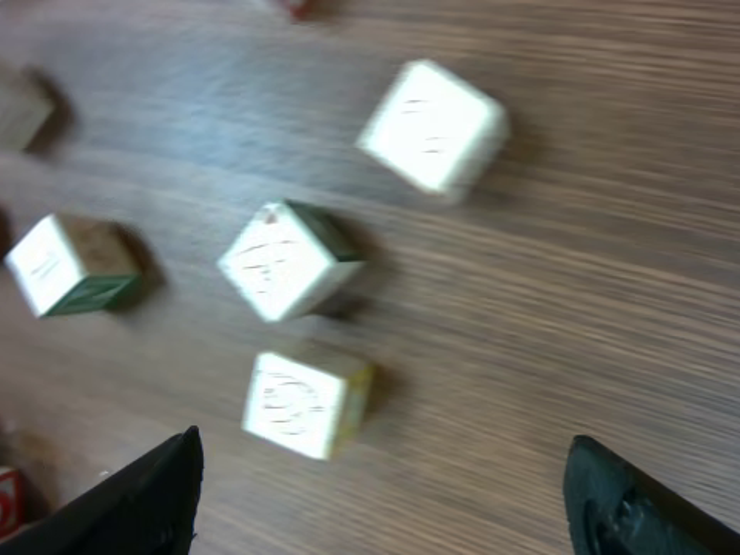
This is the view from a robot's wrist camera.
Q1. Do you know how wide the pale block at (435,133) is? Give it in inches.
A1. ~1.5 in

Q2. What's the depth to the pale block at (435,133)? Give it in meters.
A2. ~0.147 m

